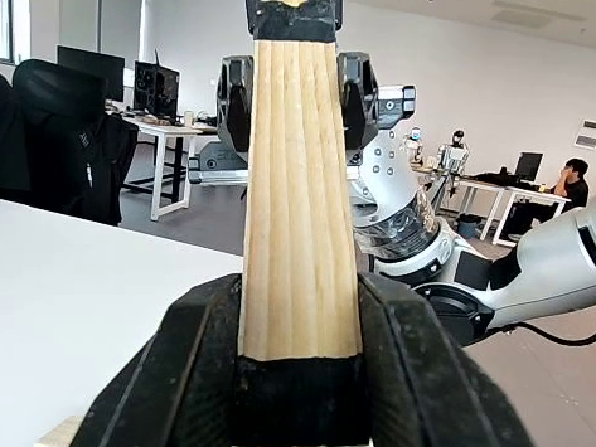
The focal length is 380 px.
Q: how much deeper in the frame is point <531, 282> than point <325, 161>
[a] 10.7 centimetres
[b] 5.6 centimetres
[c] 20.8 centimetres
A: c
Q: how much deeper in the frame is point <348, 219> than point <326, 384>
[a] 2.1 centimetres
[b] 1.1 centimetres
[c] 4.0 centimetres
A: a
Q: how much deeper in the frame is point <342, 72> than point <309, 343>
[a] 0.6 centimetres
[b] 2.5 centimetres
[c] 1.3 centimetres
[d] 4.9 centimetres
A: d
